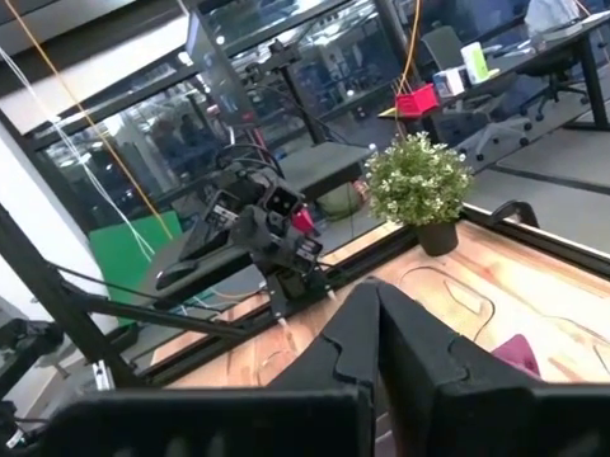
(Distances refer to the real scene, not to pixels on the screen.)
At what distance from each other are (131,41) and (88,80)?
478 millimetres

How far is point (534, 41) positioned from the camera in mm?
2717

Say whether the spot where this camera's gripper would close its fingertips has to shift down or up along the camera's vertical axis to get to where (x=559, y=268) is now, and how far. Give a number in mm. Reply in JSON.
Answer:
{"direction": "down", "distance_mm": 39}

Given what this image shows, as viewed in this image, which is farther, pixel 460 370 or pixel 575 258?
pixel 575 258

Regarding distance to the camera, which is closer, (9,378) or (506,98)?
(9,378)

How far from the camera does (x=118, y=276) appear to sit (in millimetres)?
3872

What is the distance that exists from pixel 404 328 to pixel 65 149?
4.191 m

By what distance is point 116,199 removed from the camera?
12.667 ft

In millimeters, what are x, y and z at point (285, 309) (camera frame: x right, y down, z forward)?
(-37, 162, 827)

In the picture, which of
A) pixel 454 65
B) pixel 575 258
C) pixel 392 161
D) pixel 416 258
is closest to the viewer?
pixel 575 258

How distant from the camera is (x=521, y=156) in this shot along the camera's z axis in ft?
10.267

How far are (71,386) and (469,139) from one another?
12.814 feet

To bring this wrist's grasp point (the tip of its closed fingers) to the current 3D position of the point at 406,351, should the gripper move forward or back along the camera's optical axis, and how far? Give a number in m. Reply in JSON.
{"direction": "back", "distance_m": 0.037}

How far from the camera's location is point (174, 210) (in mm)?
3888

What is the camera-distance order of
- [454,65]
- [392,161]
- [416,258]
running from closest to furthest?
[392,161]
[416,258]
[454,65]

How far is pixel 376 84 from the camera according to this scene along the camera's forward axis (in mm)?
3850

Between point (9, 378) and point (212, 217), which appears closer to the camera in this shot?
point (212, 217)

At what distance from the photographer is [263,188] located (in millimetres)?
635

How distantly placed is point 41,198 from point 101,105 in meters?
0.910

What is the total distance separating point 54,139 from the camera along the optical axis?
3624 millimetres

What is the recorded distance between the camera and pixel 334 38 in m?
3.699

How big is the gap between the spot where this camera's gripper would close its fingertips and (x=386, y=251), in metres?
0.759

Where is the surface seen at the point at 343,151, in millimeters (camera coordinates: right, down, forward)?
(129, -250, 1329)

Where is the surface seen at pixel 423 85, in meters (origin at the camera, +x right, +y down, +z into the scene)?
(0.762, -0.913, 2.555)

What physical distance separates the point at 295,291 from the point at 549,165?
2664 mm

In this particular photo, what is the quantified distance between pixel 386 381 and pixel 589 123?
3722 millimetres

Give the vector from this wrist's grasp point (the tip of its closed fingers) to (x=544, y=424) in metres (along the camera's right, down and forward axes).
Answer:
(0.000, -0.002, -0.075)
